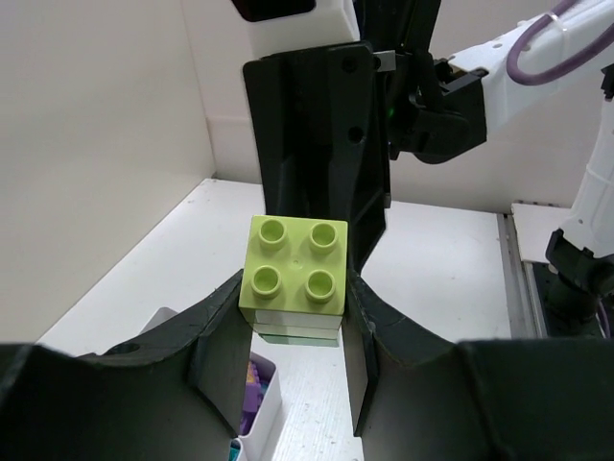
| nearer of point [18, 399] and point [18, 181] | point [18, 399] |
| lens-to-point [97, 220] distance (centimeters) | 64.8 |
| point [463, 216] or point [277, 95] farther away | point [463, 216] |
| range to point [162, 90] (centimeters) | 75.2 |
